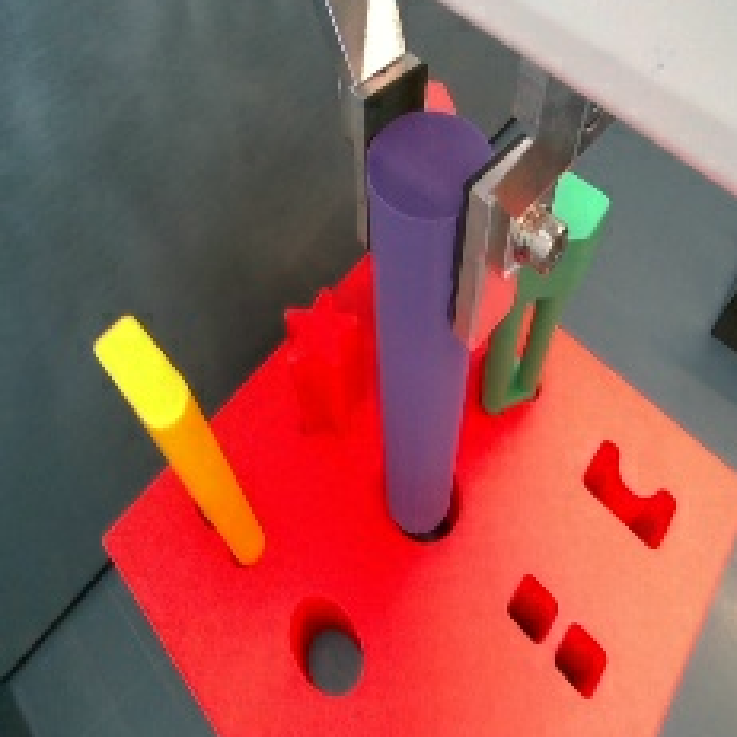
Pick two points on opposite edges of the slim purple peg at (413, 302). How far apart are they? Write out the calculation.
Actual size ~ 14.1 cm
Edge pixels: (391, 512), (433, 113)
Size in the image = sqrt((433 - 391)**2 + (512 - 113)**2) = 401 px
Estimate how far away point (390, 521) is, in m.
0.24
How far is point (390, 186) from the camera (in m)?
0.13
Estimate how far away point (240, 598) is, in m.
0.23
